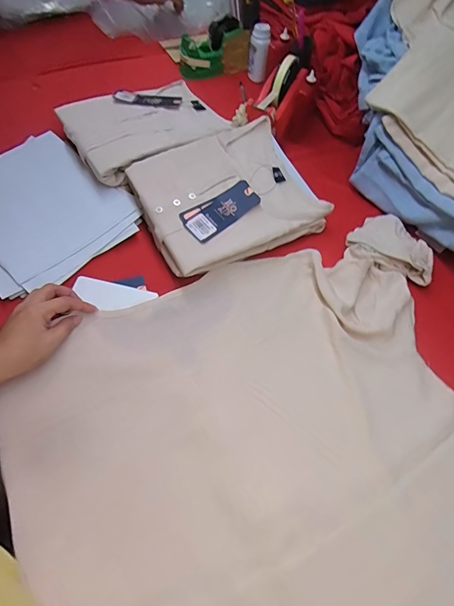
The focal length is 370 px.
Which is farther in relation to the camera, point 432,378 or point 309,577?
point 432,378

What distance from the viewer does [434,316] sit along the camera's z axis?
0.522 meters

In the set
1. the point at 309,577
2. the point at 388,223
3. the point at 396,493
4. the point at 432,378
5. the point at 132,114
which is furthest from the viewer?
the point at 132,114

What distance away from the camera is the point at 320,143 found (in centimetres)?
71.9

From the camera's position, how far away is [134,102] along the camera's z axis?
678 millimetres

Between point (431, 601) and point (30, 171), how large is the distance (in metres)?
0.816

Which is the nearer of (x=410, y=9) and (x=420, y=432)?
(x=420, y=432)

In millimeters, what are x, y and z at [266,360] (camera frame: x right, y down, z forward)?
(51, 75, 476)

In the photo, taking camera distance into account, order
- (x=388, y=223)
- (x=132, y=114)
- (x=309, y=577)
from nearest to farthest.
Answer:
(x=309, y=577) → (x=388, y=223) → (x=132, y=114)

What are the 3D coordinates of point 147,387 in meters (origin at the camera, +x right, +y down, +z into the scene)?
(-0.098, 0.105, 0.453)

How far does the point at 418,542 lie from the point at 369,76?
651mm

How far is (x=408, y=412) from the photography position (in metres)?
0.450

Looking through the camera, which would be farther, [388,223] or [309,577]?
[388,223]

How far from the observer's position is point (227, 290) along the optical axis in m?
0.519

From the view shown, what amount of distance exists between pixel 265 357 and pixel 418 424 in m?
0.200

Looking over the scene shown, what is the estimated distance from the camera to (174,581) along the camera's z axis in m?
0.355

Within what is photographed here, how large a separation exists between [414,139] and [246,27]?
493mm

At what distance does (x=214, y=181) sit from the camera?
558 mm

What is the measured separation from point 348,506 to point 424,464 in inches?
4.18

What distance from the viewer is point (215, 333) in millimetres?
490

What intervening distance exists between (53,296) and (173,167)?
0.858ft

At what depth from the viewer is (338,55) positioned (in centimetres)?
65.1

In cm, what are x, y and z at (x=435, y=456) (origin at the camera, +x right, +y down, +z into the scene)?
(24.2, 17.9, 42.5)
